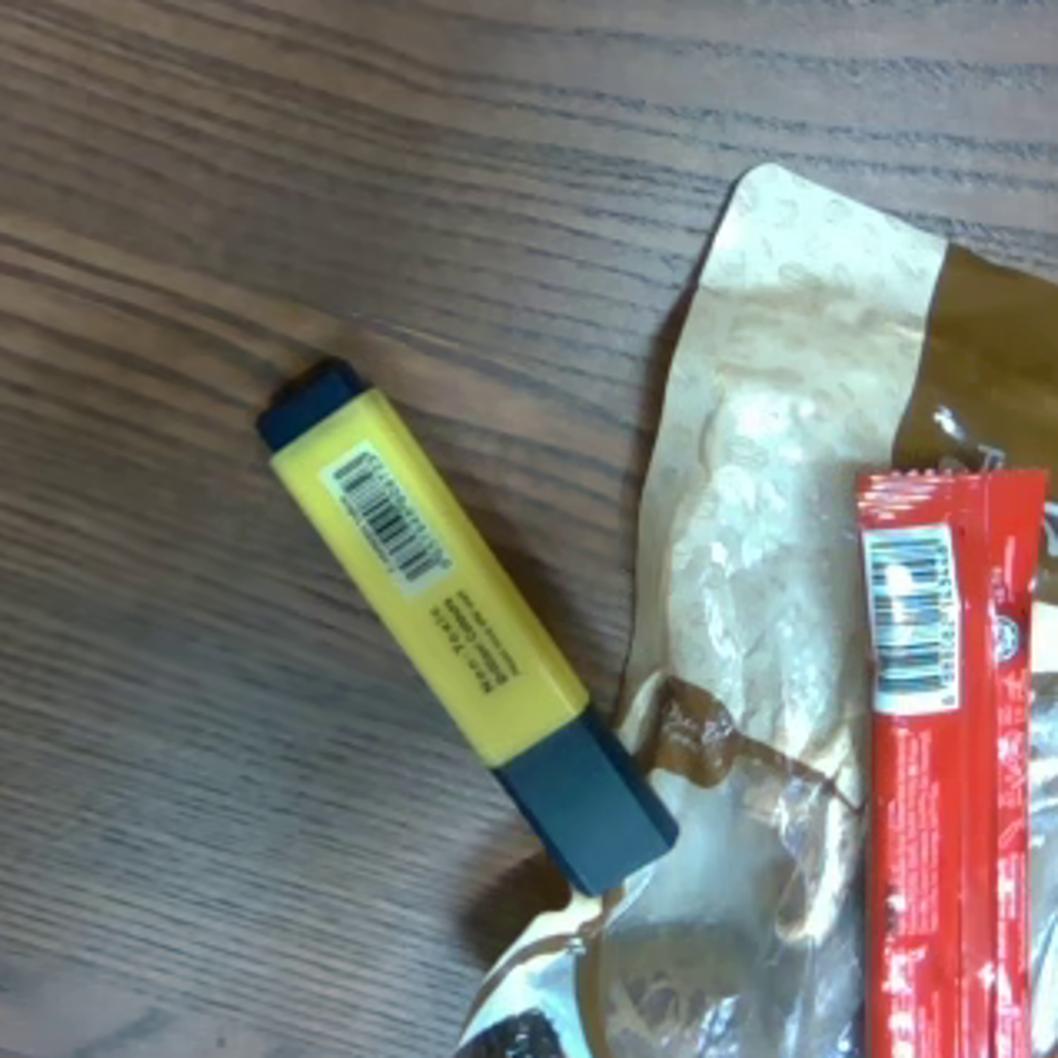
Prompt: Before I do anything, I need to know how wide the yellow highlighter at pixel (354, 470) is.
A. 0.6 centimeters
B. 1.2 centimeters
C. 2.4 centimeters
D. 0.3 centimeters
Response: C

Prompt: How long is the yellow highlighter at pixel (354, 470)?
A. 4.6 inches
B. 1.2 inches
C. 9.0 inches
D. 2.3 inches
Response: A

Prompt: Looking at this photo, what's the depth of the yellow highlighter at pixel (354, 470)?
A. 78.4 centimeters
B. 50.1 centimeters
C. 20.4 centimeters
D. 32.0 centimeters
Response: C

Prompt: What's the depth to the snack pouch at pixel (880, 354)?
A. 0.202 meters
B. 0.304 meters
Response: A

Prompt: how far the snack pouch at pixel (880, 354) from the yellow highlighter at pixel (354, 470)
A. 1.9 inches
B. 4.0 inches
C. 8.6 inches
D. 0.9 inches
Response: B

